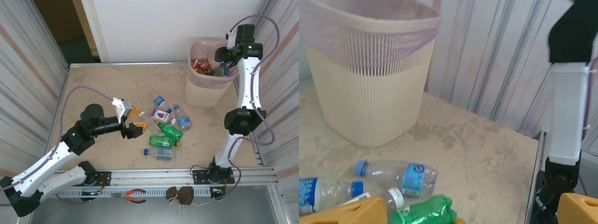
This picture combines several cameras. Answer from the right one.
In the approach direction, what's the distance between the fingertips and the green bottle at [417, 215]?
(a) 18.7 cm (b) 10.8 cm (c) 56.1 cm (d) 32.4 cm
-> (a)
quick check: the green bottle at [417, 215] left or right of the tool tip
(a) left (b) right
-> (a)
